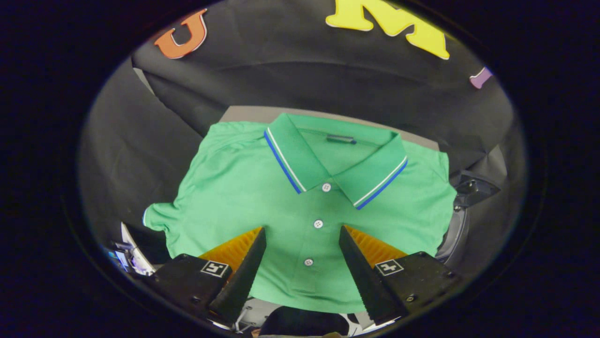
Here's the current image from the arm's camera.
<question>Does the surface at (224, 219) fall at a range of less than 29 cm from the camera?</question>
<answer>Yes</answer>
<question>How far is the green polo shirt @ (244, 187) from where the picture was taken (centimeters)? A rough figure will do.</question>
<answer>I'd estimate 17 cm.</answer>
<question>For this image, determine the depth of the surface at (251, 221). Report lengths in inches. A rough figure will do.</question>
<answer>Estimated at 6 in.</answer>
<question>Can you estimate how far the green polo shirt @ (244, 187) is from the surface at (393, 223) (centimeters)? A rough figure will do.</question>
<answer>I get 18 cm.</answer>
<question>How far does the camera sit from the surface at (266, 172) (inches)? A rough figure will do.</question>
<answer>It's about 7 in away.</answer>
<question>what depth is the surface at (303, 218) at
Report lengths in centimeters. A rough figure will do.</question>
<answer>15 cm, roughly.</answer>
